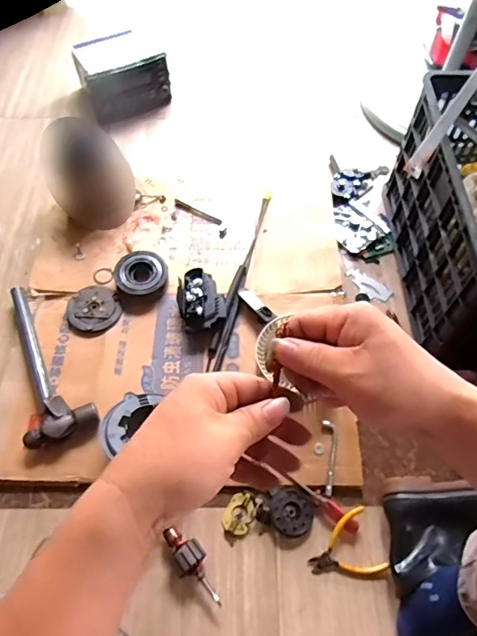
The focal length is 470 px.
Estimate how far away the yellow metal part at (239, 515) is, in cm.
73.9
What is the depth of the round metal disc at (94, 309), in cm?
92.3
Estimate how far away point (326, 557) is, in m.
0.698
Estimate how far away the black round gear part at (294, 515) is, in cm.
73.9
